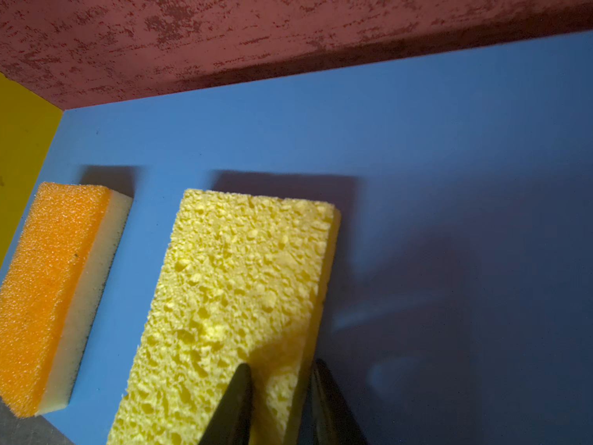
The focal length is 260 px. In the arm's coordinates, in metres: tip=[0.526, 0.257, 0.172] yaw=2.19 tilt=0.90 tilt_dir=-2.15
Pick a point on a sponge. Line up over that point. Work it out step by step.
Sponge: at (25, 363)
Going straight down, the gripper lands at: (274, 378)
Gap right in the picture ≈ -0.140 m
Gap up in the picture ≈ 0.000 m
Picture right, in the arm's axes = (cos(yaw), sin(yaw)) = (cos(2.19), sin(2.19)) = (-0.580, 0.814)
Picture up, in the arm's axes = (-sin(yaw), cos(yaw)) = (-0.814, -0.580)
Move = gap right × picture right + gap up × picture up = -0.140 × (-0.580, 0.814) + 0.000 × (-0.814, -0.580) = (0.081, -0.114) m
Target = tip + move = (0.526, 0.257) + (0.081, -0.114) = (0.607, 0.143) m
Length of the move = √(0.081² + (-0.114)²) = 0.140 m
Lined up before moving (within 0.02 m)? 0.140 ≥ 0.02, so no
